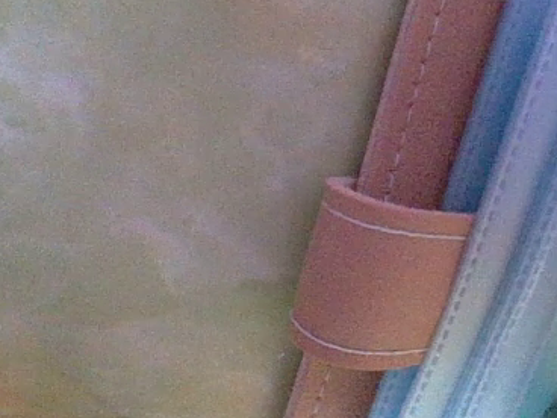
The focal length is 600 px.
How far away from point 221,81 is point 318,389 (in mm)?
45

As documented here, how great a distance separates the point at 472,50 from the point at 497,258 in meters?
0.026

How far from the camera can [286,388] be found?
0.084 metres

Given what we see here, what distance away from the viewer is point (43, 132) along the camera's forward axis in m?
0.065

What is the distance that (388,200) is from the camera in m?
0.074

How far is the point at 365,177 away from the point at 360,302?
1.5 cm

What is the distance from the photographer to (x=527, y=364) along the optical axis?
3.07 inches

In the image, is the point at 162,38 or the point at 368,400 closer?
the point at 162,38

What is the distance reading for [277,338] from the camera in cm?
8.1

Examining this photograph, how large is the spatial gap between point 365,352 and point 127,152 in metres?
0.037

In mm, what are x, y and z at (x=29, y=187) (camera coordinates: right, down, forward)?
(-27, -2, 67)

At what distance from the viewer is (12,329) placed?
0.072 meters

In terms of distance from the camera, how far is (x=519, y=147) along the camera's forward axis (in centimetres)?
6.8

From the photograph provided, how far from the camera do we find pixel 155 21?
0.064 m

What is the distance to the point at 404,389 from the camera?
0.258 ft

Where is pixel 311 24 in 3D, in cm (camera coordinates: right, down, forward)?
(0.4, -2.1, 6.8)

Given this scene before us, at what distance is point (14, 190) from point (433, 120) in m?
0.049

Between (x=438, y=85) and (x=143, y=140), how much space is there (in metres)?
0.036

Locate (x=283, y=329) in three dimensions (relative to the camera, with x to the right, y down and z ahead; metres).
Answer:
(0.001, 0.016, 0.081)
